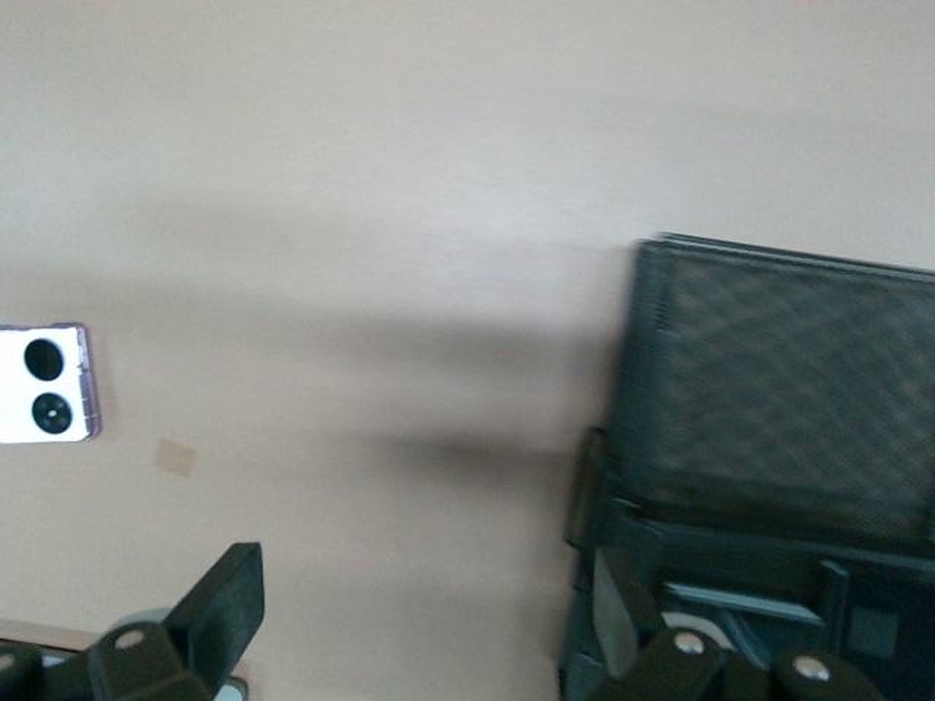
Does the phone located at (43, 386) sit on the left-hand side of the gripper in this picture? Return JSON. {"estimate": true}
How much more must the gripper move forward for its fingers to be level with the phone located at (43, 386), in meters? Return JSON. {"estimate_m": 0.26}
